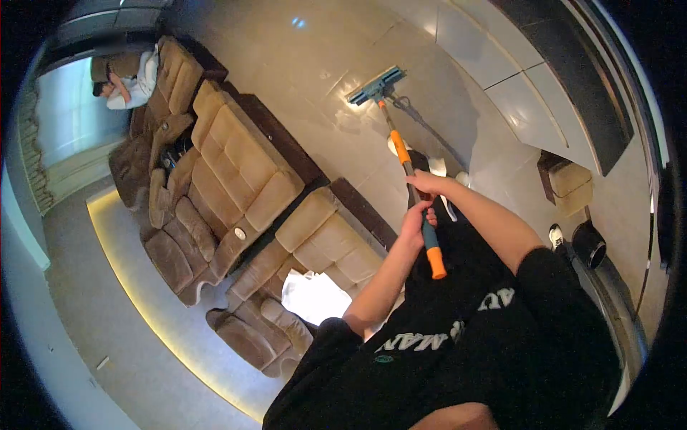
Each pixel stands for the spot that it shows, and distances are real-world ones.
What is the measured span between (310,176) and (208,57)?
138.2cm

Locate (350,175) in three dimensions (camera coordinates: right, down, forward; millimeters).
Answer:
(81, -288, 1486)

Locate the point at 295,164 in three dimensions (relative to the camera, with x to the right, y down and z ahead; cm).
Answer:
(-25.9, -32.1, 130.1)

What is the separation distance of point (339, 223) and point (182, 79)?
174.7 centimetres

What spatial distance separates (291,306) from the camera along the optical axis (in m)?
1.509

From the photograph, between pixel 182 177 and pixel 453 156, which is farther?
pixel 182 177

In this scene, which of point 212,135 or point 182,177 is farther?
point 182,177

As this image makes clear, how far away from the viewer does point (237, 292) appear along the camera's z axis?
1.674m

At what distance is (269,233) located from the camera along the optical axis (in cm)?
140.1

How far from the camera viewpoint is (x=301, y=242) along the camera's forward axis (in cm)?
127.3

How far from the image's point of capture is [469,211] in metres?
0.386

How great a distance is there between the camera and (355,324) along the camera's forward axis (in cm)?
41.0

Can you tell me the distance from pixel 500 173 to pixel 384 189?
81.5cm

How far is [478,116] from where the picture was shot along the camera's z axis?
99.3 centimetres

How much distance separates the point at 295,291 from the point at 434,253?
121.8 centimetres

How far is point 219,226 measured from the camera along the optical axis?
1.533 m

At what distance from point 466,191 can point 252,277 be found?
5.232ft

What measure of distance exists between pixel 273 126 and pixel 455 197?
4.555ft

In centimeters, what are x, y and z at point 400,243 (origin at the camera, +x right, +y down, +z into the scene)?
(12.9, 5.3, 44.4)

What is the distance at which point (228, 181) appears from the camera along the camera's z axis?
1333 millimetres

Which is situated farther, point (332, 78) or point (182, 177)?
point (182, 177)
